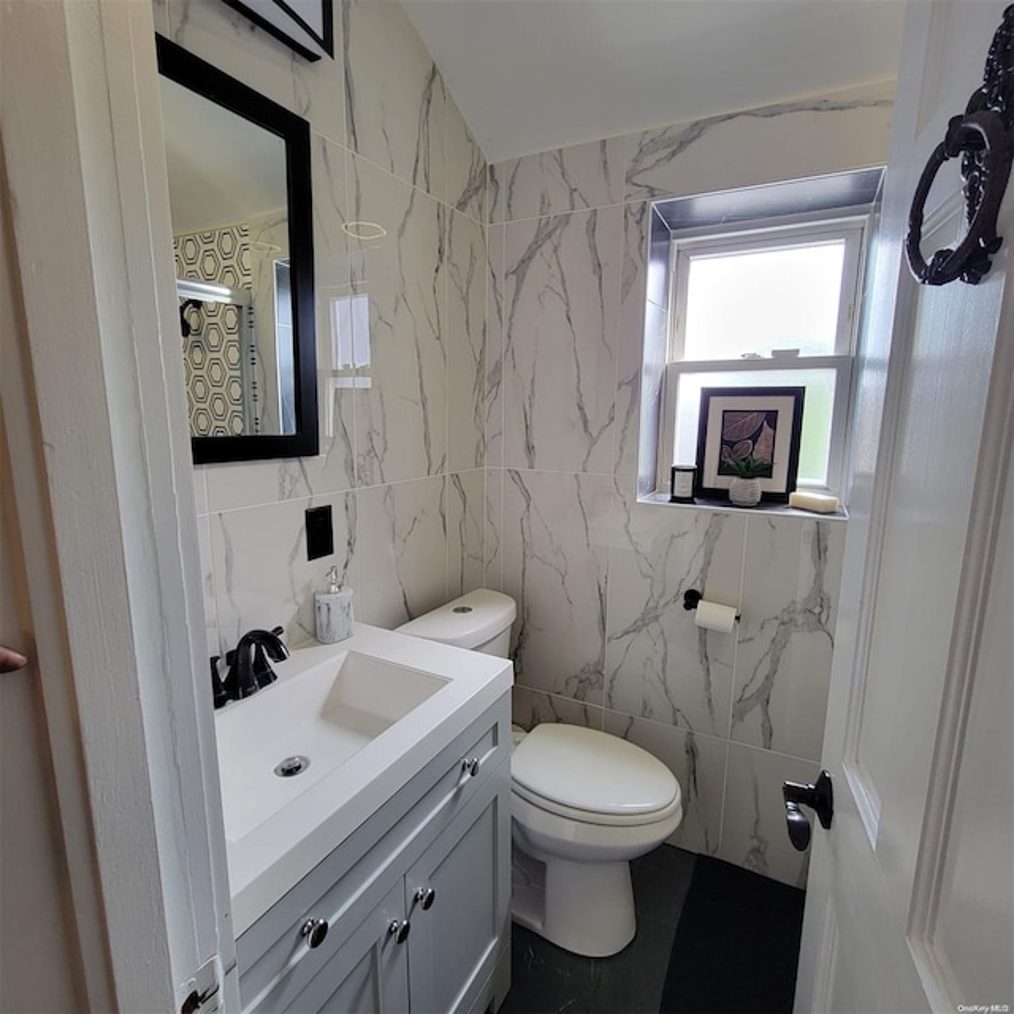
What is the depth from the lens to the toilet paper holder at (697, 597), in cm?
172.9
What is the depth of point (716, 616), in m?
1.642
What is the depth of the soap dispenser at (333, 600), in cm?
134.7
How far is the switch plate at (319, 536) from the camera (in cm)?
136.9
